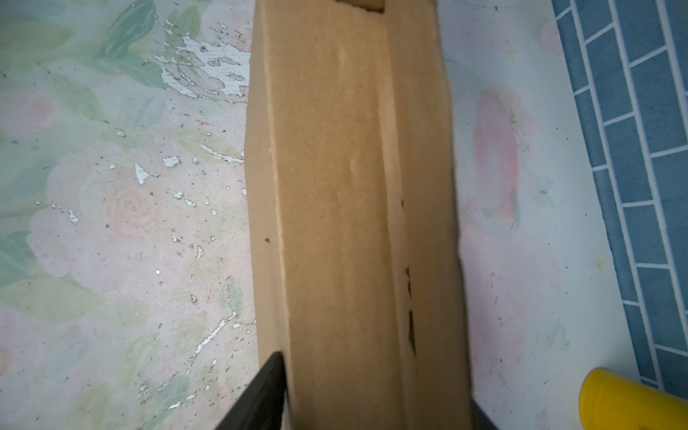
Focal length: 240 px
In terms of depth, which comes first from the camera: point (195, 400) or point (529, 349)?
point (195, 400)
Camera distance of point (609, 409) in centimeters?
approx. 31.4 cm
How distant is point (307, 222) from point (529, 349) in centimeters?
approx. 38.5 cm
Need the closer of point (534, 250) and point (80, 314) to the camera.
point (80, 314)
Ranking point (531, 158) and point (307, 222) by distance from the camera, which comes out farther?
point (531, 158)
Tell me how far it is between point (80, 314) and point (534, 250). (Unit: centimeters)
approx. 49.0 cm
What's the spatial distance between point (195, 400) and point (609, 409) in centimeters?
approx. 49.0 cm
